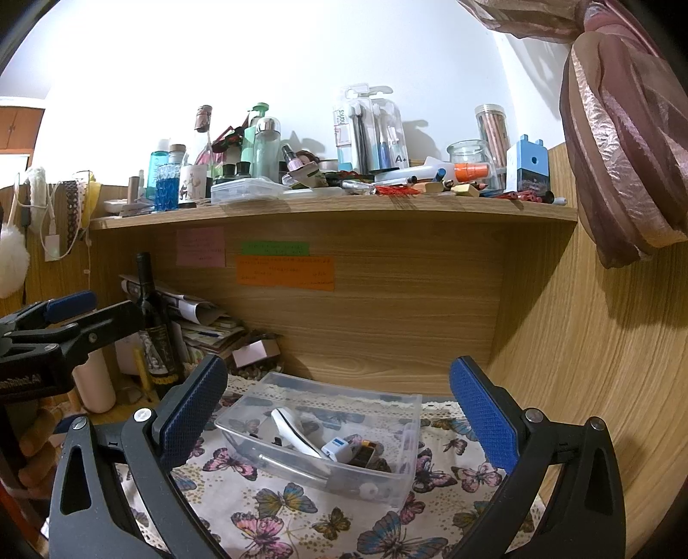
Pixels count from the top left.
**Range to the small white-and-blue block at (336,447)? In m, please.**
In camera coordinates, the small white-and-blue block at (336,447) has a depth of 0.291 metres.

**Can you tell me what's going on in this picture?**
Gripper jaws with blue pads reach toward a clear plastic container of small items on a patterned cloth, beneath a wooden shelf crowded with bottles and jars, while a hand holds another gripper at the left.

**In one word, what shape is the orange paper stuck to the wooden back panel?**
Rectangular

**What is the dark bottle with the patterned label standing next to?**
A pile of papers

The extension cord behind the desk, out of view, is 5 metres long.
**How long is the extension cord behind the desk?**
The extension cord is 5 metres long.

